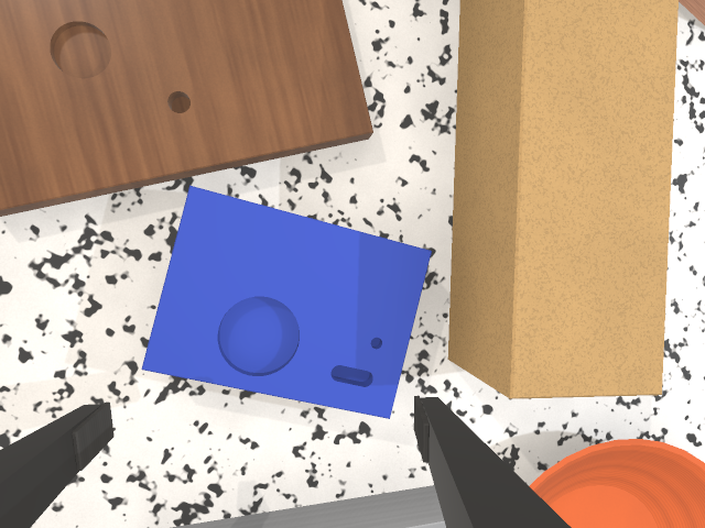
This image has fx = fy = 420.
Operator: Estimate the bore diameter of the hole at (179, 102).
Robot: around 1 cm
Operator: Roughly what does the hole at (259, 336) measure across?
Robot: around 3 cm
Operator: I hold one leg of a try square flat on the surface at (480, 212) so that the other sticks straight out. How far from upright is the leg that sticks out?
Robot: around 90°
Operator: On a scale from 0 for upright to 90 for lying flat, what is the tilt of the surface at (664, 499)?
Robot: around 62°
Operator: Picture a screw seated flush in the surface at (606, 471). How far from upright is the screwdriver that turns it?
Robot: around 31°
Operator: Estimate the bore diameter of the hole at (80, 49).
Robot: around 2 cm
